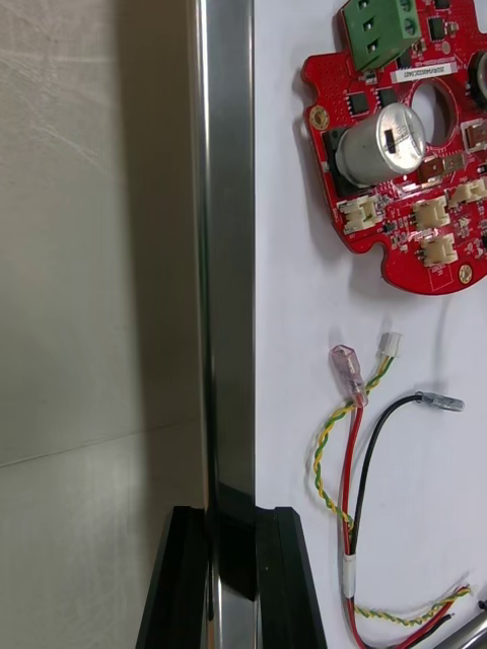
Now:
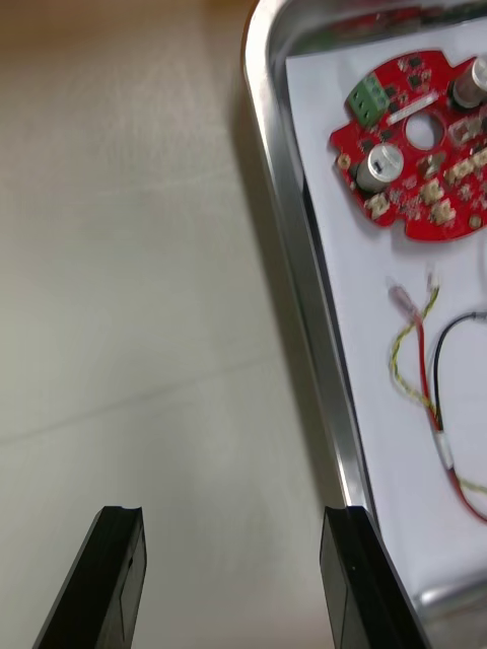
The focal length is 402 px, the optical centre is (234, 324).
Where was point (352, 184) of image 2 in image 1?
[326, 162]
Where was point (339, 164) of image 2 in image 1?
[311, 121]
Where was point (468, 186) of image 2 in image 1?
[468, 218]
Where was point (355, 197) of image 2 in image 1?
[326, 187]
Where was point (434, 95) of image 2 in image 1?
[454, 65]
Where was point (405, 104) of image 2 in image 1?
[418, 60]
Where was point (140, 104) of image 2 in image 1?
out of view
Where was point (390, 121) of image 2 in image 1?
[395, 76]
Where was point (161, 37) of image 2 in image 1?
out of view
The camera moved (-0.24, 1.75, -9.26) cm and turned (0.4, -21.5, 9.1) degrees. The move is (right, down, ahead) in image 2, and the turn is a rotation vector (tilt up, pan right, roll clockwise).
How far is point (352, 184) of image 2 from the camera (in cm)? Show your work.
In image 1: (326, 162)
Lens distortion: small
With the camera's turn undone = (326, 162) rotated by (-0.4, 21.5, -9.1) degrees = (474, 111)
Parallax in x = 474 - 352 = 122 px
Pixels from centre = 474 - 234 = 240 px
Depth = (focal length * move right - pixels from centre * move ahead) / parallax = (402 * (-0.24) - 240 * (-9.26)) / 122 = (-96.48 - (-2222.4)) / 122 = 2125.92 / 122 = 17.4 cm
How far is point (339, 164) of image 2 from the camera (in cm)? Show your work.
In image 1: (311, 121)
Lens distortion: small
With the camera's turn undone = (311, 121) rotated by (-0.4, 21.5, -9.1) degrees = (446, 72)
Parallax in x = 446 - 339 = 107 px
Pixels from centre = 446 - 234 = 212 px
Depth = (focal length * move right - pixels from centre * move ahead) / parallax = (402 * (-0.24) - 212 * (-9.26)) / 107 = (-96.48 - (-1963.12)) / 107 = 1866.64 / 107 = 17.4 cm
